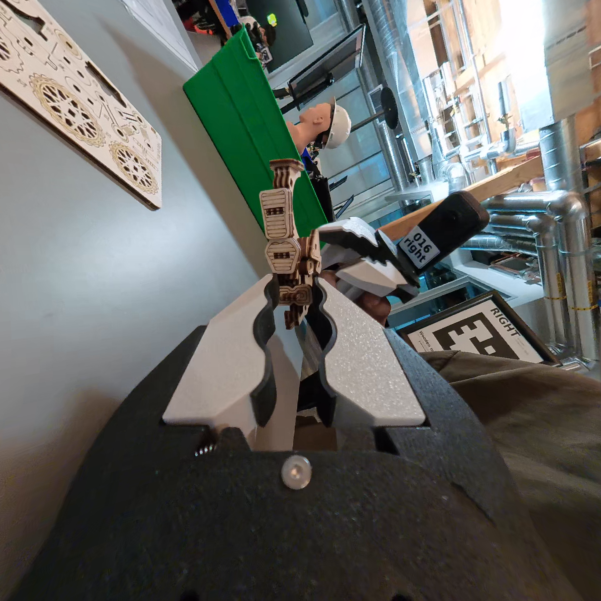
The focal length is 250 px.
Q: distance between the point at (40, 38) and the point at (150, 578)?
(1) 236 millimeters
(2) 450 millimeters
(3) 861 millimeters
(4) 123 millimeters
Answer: (1) 236 millimeters
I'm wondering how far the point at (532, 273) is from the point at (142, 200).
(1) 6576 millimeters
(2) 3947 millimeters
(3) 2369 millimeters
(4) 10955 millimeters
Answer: (2) 3947 millimeters
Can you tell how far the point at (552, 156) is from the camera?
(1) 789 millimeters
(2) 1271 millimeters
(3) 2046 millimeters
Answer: (3) 2046 millimeters
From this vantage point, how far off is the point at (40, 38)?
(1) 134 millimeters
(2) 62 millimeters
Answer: (1) 134 millimeters
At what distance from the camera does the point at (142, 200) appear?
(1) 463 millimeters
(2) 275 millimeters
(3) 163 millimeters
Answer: (3) 163 millimeters
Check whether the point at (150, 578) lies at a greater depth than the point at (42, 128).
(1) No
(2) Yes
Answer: (1) No
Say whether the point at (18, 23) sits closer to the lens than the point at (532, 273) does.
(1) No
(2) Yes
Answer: (2) Yes
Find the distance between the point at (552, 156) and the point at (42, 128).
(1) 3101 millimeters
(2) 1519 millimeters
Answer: (1) 3101 millimeters
